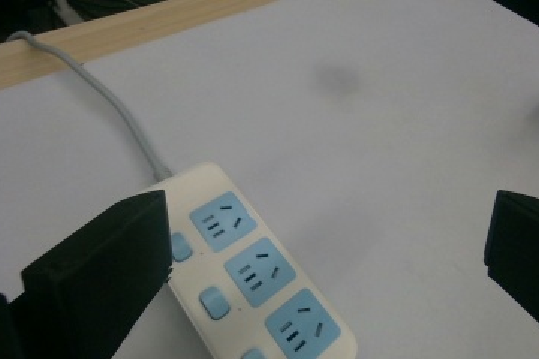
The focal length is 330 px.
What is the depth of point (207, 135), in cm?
29.2
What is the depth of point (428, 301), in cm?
24.0
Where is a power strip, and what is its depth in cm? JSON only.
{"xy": [259, 310], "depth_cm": 19.0}
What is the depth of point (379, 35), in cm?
42.3
